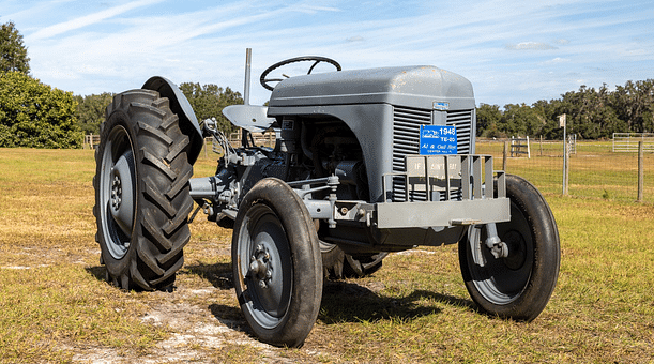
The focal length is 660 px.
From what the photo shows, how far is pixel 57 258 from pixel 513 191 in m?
5.06

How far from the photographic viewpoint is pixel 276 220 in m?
4.46

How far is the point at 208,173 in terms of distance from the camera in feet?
71.4

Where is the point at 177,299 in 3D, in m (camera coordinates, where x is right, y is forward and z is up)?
(-1.25, 5.57, -0.98)

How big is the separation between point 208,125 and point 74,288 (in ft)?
6.26

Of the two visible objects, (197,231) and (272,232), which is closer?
(272,232)

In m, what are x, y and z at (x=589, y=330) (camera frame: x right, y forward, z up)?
(1.91, 4.83, -1.08)

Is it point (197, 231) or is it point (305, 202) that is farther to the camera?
point (197, 231)

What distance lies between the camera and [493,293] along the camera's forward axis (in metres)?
5.26

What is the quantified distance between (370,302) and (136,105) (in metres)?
2.67

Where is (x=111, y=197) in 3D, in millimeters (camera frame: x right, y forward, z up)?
(-2008, 6215, -145)

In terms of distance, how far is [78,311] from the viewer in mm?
4930

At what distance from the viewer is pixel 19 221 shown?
10270 millimetres

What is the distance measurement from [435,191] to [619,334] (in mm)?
1752

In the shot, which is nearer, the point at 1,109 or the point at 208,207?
the point at 208,207

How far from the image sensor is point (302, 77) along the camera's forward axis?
522 centimetres

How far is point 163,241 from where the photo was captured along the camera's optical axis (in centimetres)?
534

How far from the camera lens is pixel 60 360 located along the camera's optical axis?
3.89m

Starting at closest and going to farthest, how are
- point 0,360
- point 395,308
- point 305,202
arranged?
1. point 0,360
2. point 305,202
3. point 395,308

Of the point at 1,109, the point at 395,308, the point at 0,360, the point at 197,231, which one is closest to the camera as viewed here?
the point at 0,360

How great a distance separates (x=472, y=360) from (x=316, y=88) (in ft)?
7.21

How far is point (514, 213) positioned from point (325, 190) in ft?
4.81

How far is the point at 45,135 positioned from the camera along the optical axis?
51086 millimetres
